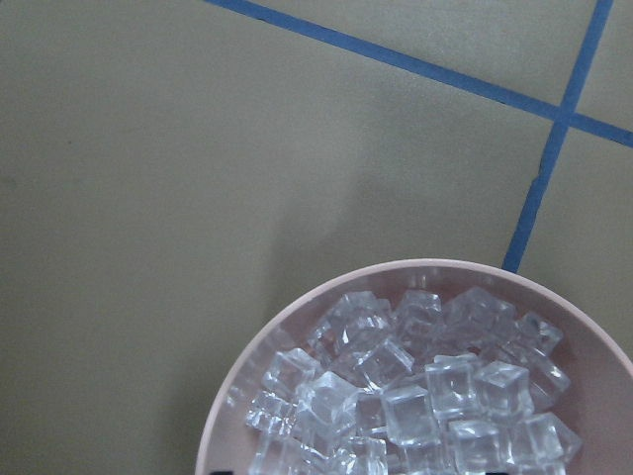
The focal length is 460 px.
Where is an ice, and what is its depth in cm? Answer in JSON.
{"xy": [411, 426], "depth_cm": 22.5}
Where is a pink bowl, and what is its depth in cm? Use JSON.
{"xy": [596, 406], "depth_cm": 22.0}
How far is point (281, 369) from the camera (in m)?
0.24
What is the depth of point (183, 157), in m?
0.31
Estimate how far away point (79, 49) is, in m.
0.32
